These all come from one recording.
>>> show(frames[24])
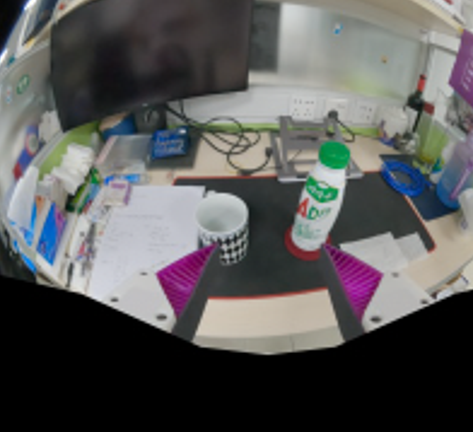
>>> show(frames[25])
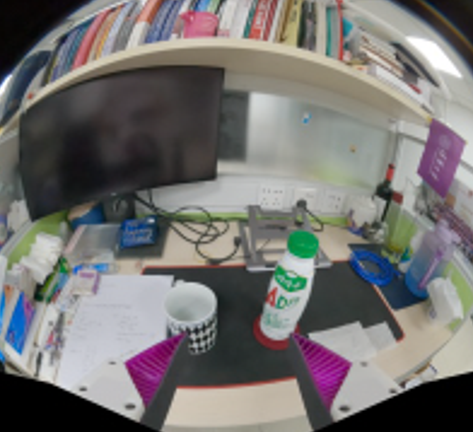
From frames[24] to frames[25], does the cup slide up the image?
no
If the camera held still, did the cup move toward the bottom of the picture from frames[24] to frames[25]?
yes
